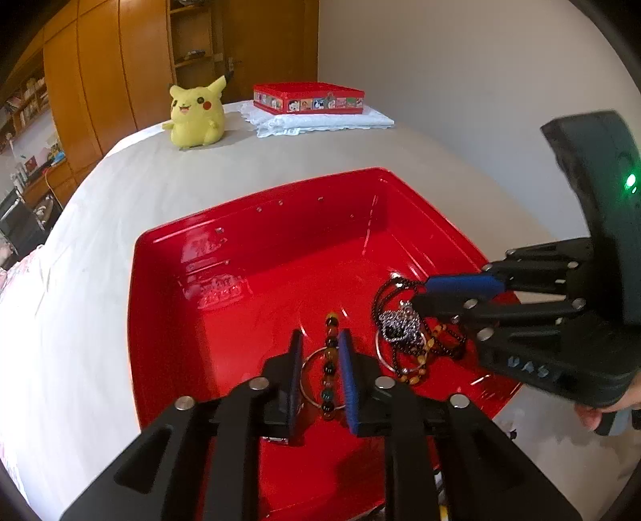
* **true distance the surface at (x=159, y=429) to the surface at (x=155, y=397):** 80 mm.
* **viewer distance to the surface at (x=291, y=381):** 83 mm.
* **camera-to-surface at (x=159, y=429) distance:** 51 mm.
* **the surface at (x=366, y=69)-the surface at (x=375, y=137) closer to camera:** The surface at (x=375, y=137).
* **est. distance the surface at (x=475, y=118) to the surface at (x=366, y=69):** 969 mm.
